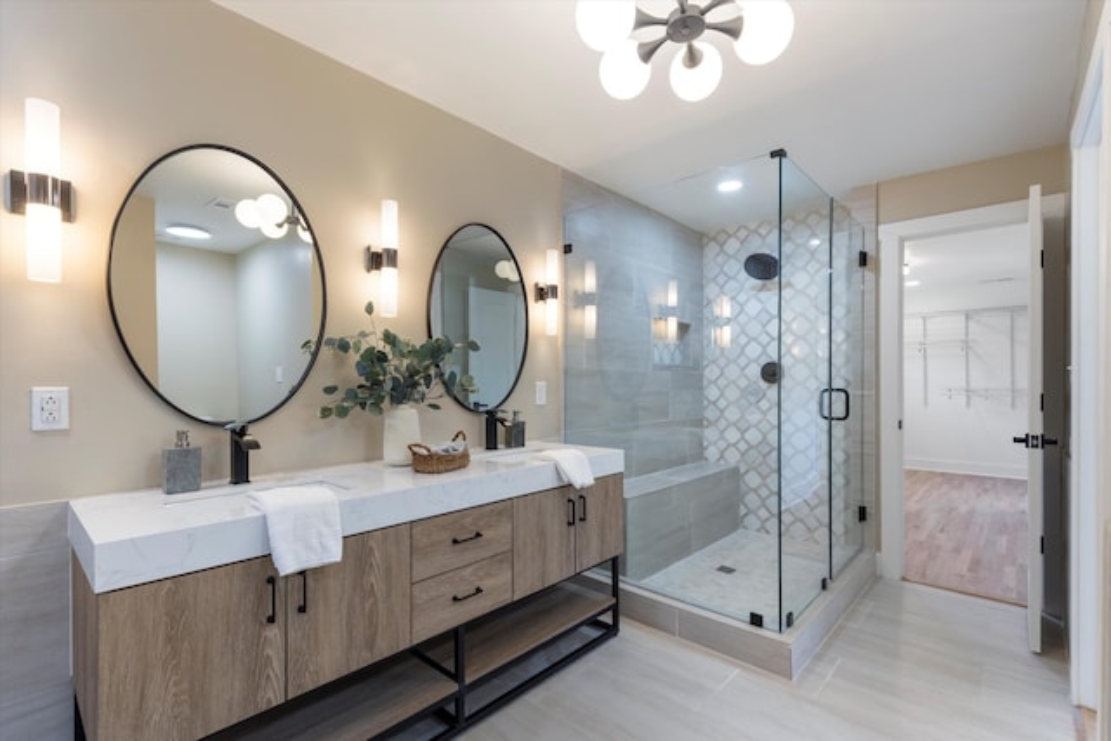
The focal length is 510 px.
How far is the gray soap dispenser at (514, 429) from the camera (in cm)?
266.0
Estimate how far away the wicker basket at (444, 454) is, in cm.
193.9
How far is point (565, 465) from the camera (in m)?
2.217
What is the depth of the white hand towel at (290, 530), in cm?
135.7
